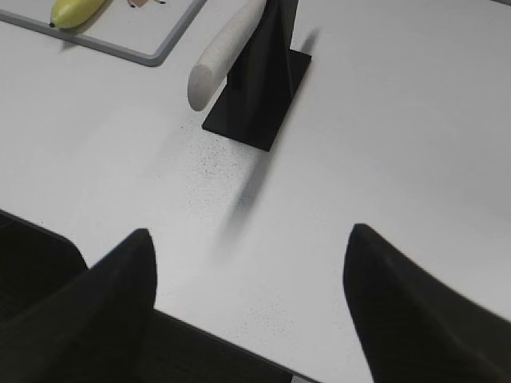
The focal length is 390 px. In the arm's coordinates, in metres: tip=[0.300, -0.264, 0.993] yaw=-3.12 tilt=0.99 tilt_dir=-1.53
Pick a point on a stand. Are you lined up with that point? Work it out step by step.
Stand: pixel (259, 79)
Going straight down, the gripper lands at: (260, 359)
Offset right in the image ≈ 0.006 m
Offset up in the image ≈ 0.240 m
Image right, in the arm's axes = (cos(yaw), sin(yaw)) = (cos(-3.12), sin(-3.12)) = (-1.000, -0.022)
Image up, in the arm's axes = (-sin(yaw), cos(yaw)) = (0.022, -1.000)
Move = offset right × image right + offset up × image up = 0.006 × (-1.000, -0.022) + 0.240 × (0.022, -1.000) = (-0.001, -0.240) m
New position = tip + move = (0.300, -0.264) + (-0.001, -0.240) = (0.299, -0.504) m
Distance to move = √((-0.001)² + (-0.240)²) = 0.240 m
Lined up (within 0.02 m)? 0.240 ≥ 0.02, so no
